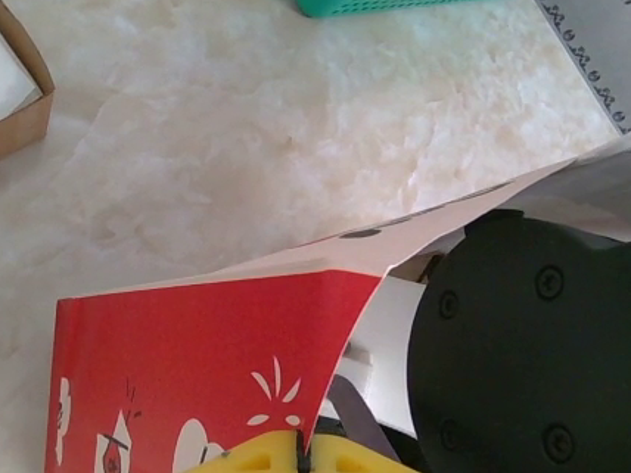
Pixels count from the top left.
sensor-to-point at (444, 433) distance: 12.0 centimetres
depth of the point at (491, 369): 11.1 centimetres
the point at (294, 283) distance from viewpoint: 10.6 centimetres
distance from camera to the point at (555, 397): 9.7 centimetres
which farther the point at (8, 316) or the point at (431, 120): the point at (431, 120)
